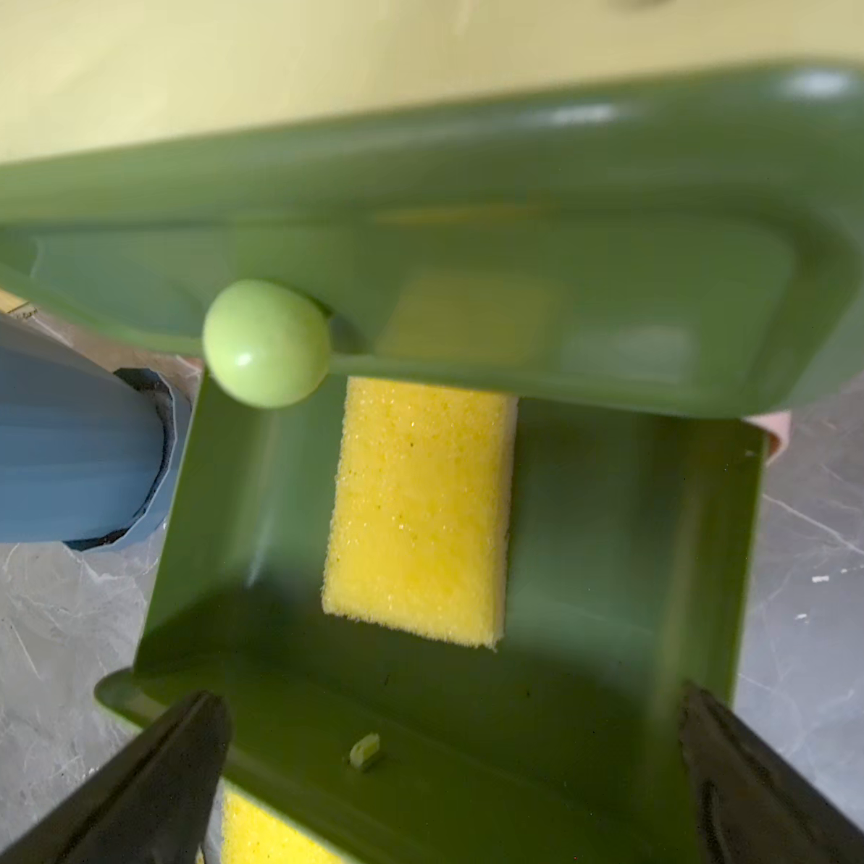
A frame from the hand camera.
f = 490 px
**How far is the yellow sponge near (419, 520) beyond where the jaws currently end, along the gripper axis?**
approximately 8.1 centimeters

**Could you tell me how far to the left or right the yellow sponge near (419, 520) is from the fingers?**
0.8 centimeters left

